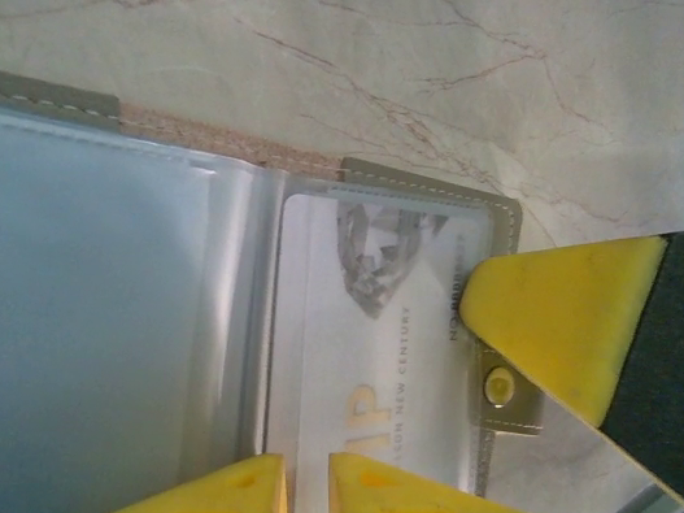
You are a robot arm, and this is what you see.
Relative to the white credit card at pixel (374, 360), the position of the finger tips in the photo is lower.
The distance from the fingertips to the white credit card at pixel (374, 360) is 1.1 in.
